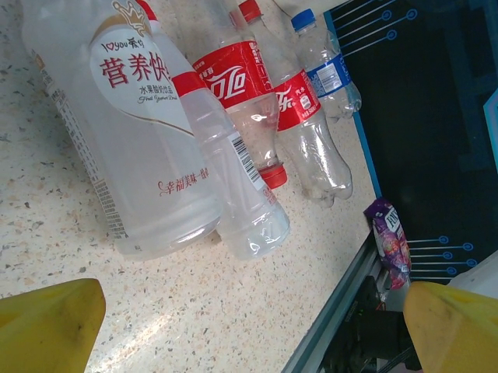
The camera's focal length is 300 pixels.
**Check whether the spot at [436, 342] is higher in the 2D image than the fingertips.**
no

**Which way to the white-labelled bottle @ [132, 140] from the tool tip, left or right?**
left

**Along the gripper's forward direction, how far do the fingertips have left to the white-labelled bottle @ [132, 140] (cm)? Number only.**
8.0

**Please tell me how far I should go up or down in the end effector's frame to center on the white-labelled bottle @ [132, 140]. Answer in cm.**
up 2.3

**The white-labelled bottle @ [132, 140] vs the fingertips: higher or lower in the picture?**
higher

